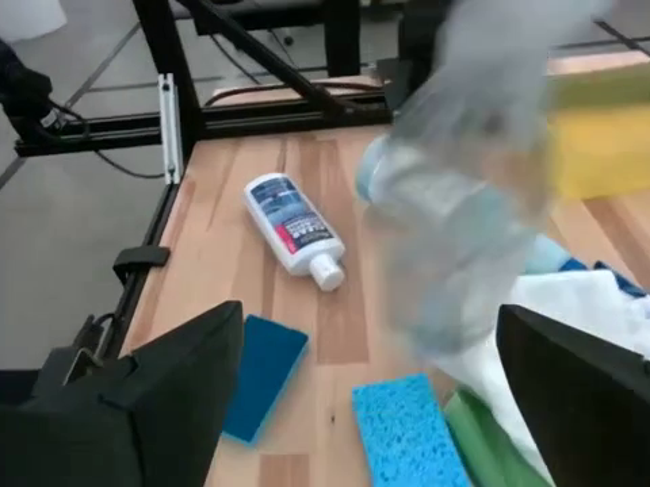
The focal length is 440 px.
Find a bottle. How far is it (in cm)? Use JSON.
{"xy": [305, 242], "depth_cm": 45.0}
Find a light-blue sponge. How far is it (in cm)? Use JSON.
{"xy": [413, 459], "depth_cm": 30.8}
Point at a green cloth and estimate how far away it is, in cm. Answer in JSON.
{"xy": [497, 467], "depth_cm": 31.0}
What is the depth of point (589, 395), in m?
0.074
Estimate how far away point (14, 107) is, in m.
0.637
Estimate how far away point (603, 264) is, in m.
0.431
